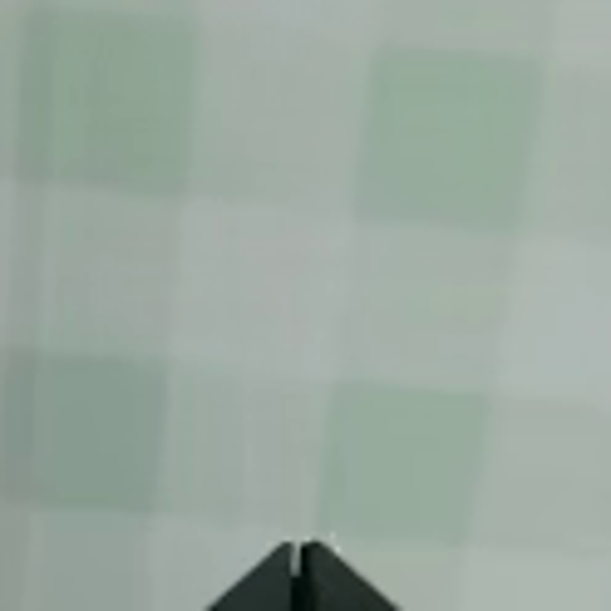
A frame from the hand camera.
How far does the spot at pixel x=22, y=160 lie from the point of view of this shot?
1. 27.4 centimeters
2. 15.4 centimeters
1
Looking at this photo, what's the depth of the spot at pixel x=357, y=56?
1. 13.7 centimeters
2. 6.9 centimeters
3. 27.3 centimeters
3
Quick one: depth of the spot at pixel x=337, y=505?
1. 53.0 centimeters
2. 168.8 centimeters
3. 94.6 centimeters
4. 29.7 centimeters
4
